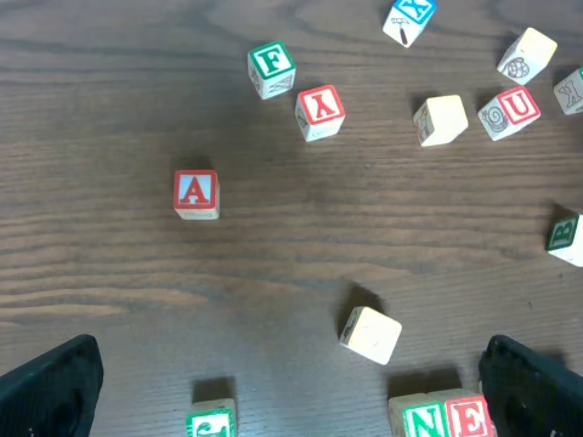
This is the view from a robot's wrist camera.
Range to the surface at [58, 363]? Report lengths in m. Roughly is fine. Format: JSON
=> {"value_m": 0.08}
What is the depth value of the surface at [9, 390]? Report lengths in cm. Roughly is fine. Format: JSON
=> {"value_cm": 7}
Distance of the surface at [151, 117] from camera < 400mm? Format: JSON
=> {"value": true}
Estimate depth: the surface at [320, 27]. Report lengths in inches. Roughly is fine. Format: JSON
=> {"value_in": 14}
